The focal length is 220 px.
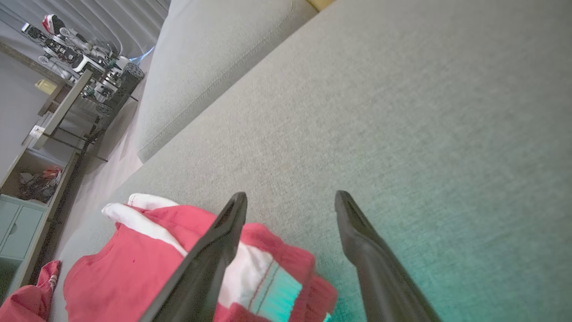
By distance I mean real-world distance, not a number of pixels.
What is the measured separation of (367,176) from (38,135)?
2.247 meters

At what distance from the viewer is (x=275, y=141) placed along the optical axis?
202 mm

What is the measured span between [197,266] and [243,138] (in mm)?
173

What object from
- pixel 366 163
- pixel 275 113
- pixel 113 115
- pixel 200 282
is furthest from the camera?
pixel 113 115

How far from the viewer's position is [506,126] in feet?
0.376

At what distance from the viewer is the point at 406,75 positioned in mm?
160

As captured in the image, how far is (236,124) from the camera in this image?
0.820ft

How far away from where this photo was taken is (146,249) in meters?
0.193

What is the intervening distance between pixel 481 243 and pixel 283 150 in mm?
139

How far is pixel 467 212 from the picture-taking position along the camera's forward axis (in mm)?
109

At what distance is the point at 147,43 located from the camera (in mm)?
2685

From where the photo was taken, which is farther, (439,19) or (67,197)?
(67,197)

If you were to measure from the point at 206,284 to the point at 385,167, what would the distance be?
0.118 m

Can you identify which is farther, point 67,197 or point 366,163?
point 67,197

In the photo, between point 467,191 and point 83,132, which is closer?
point 467,191

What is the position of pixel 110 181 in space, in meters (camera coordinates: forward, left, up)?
(1.498, 1.209, -0.152)

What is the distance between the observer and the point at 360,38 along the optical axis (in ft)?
0.681

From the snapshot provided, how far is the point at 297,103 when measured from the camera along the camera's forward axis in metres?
0.208

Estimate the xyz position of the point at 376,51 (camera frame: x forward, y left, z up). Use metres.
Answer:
(0.188, -0.077, 0.092)

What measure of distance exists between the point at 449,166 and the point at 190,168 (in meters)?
0.248

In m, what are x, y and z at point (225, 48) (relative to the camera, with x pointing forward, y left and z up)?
(0.465, 0.128, 0.232)

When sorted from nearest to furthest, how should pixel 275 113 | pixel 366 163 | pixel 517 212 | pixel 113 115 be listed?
1. pixel 517 212
2. pixel 366 163
3. pixel 275 113
4. pixel 113 115

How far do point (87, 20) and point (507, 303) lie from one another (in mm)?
3648
